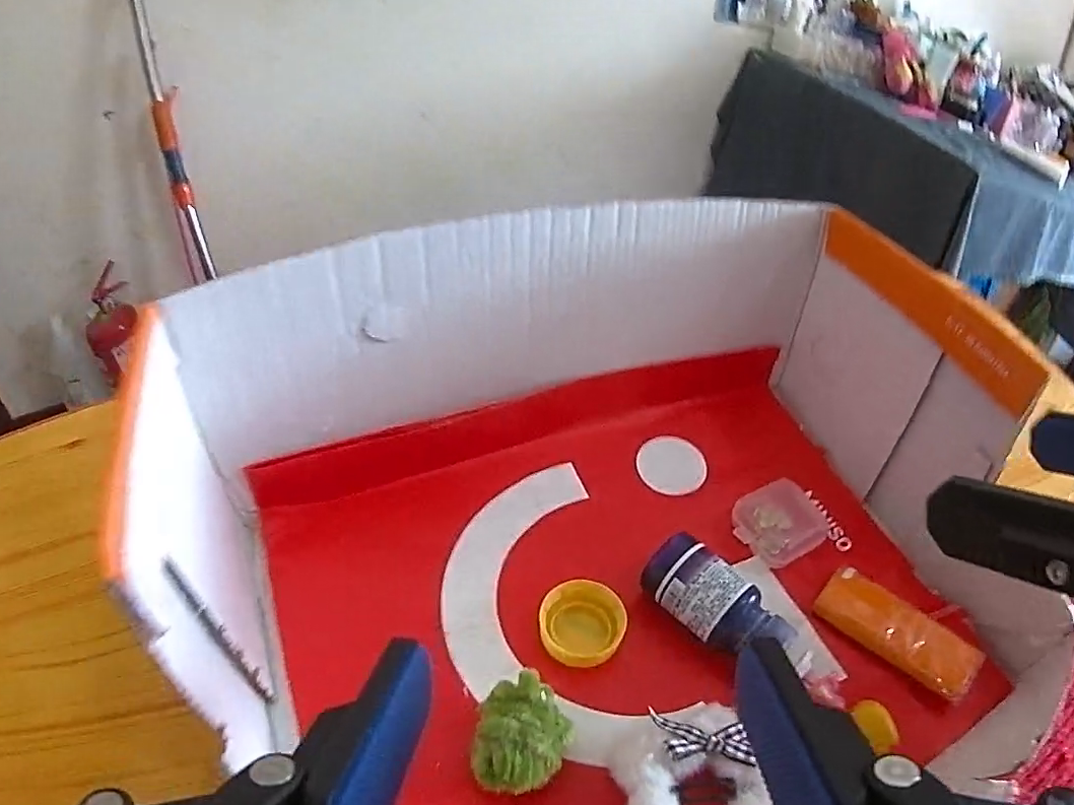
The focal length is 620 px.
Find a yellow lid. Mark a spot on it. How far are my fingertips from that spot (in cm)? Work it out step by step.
Where the fingertips would meet: pixel (582, 654), depth ≈ 13.1 cm
Yellow lid: pixel (584, 618), depth ≈ 22.2 cm
Forward = object depth − fingertip depth = 22.2 − 13.1 = 9.1 cm
Right of the fingertips ≈ 0.1 cm
Down from the fingertips ≈ 1.1 cm
Distance = √(forward² + right² + down²) = √(9.1² + 0.1² + 1.1²) = 9.2 cm
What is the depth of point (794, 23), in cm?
101.1
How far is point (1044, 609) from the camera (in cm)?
19.3
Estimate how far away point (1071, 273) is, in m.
0.93
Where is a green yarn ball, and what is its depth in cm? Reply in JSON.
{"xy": [522, 733], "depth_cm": 17.2}
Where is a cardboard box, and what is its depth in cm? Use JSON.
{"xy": [912, 385], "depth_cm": 23.9}
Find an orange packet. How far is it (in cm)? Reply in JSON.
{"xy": [855, 604], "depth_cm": 22.7}
